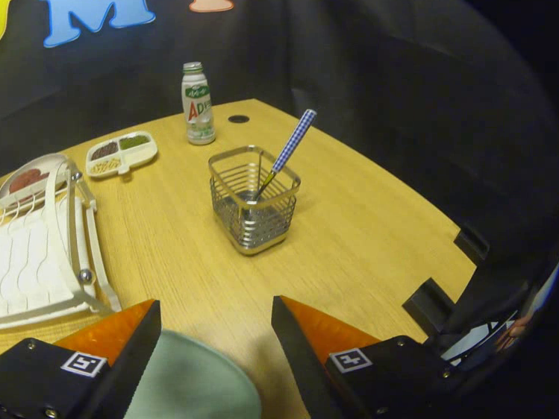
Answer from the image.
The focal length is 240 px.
[INFO] the wooden table near (x=367, y=228) ↔ the divided snack tray near (x=122, y=153) distance: 19.0 inches.
[INFO] the divided snack tray near (x=122, y=153) camera distance: 16.4 inches.
[INFO] farther item, the small bottle near (x=198, y=104) vs pixel (x=236, y=309): The small bottle near (x=198, y=104).
[INFO] measured depth of the round dish near (x=31, y=175): 12.9 inches.
[INFO] further back: the white dish rack near (x=13, y=262) or pixel (x=398, y=338): The white dish rack near (x=13, y=262).
[INFO] more distant of pixel (x=275, y=227) / pixel (x=207, y=188): Pixel (x=207, y=188).
